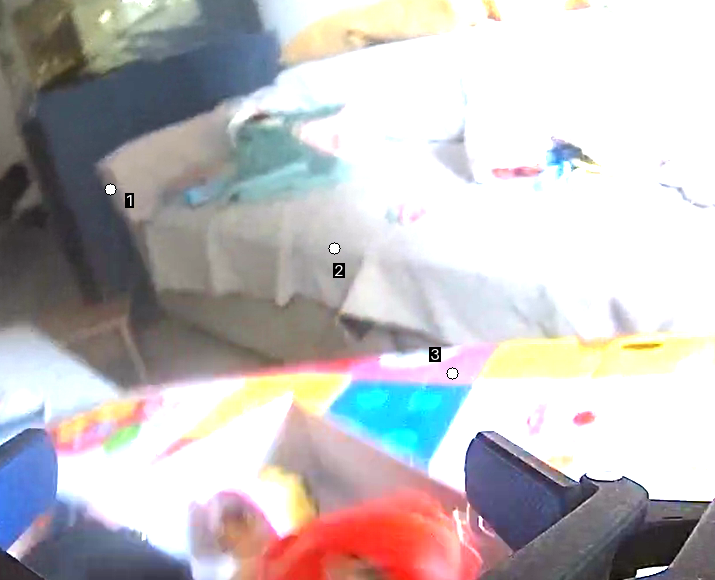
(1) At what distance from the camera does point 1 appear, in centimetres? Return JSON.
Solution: {"answer_cm": 191.8}
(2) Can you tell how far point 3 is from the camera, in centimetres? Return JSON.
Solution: {"answer_cm": 47.0}
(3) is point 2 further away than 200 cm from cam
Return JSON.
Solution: {"answer": false}
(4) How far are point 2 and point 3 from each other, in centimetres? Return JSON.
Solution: {"answer_cm": 70.9}
